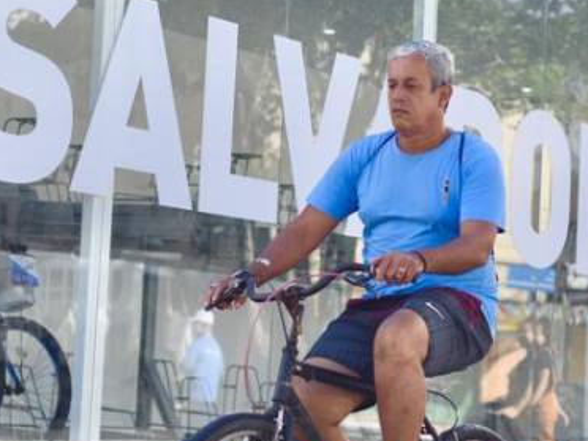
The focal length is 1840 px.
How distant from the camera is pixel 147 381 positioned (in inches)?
273

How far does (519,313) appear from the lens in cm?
883

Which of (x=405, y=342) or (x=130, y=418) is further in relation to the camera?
(x=130, y=418)

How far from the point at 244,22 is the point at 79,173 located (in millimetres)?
1088

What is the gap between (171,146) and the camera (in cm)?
690

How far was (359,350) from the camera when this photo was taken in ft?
16.9

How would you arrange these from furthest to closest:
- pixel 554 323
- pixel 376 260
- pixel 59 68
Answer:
pixel 554 323, pixel 59 68, pixel 376 260

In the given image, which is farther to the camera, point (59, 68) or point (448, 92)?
point (59, 68)

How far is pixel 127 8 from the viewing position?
6779 millimetres

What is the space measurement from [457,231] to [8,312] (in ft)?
6.07

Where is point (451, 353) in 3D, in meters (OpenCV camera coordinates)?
(0.45, 0.38, 5.24)

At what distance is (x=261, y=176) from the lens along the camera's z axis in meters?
7.34

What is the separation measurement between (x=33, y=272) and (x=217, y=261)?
3.01ft

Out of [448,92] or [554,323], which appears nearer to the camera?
[448,92]

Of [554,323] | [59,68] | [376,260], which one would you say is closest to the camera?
[376,260]

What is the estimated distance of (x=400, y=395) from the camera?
16.5 ft

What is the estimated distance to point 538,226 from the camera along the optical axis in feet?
29.1

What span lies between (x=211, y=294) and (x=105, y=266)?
1.86m

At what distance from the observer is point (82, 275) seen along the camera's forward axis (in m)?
6.68

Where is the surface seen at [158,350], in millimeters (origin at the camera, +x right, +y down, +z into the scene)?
(-506, 487, 6992)

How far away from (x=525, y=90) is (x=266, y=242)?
2.07m

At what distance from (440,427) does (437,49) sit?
1177 millimetres

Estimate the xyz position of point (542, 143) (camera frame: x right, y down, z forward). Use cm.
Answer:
(122, -38, 896)
